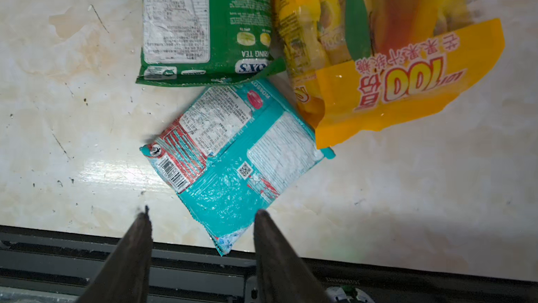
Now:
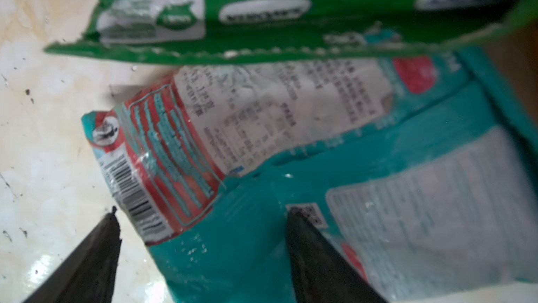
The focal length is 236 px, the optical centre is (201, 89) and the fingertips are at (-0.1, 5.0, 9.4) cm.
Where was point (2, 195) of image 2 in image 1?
[60, 158]
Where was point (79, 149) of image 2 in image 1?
[111, 129]
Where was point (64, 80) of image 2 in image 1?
[106, 94]
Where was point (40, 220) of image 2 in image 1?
[83, 171]
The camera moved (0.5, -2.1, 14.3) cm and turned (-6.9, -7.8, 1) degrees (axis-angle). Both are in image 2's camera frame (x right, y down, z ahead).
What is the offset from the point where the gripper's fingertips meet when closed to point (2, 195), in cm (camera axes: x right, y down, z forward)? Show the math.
Same point in image 1: (60, 158)
Lens distortion: small
Corrected for the turn = (60, 158) rotated by (6.9, 7.8, -1) degrees = (104, 127)
Parallax in x = 104 − 2 = 102 px
Pixels from centre = 104 − 201 = -97 px
Depth = (focal length × move right − pixels from centre × move ahead) / parallax = (236 × 0.5 − (-97) × 14.3) / 102 = (118 − (-1387.1)) / 102 = 1505.1 / 102 = 14.8 cm
Right of the camera ≈ -12.5 cm
Down from the camera ≈ 6.3 cm
Offset = (right, down, depth) − fingertips = (-12.5, 6.3, 14.8) − (-0.1, 5.0, 9.4) = (-12.4, 1.3, 5.4) cm
Between the fingers? no
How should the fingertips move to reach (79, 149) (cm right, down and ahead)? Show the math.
Same point in image 1: (111, 129)
Lens distortion: small
Corrected for the turn = (111, 129) rotated by (6.9, 7.8, -1) degrees = (148, 100)
Parallax in x = 148 − 79 = 69 px
Pixels from centre = 148 − 201 = -53 px
Depth = (focal length × move right − pixels from centre × move ahead) / parallax = (236 × 0.5 − (-53) × 14.3) / 69 = (118 − (-757.9)) / 69 = 875.9 / 69 = 12.7 cm
Right of the camera ≈ -6.5 cm
Down from the camera ≈ 3.0 cm
Offset = (right, down, depth) − fingertips = (-6.5, 3.0, 12.7) − (-0.1, 5.0, 9.4) = (-6.4, -2.0, 3.3) cm
Between the fingers? no
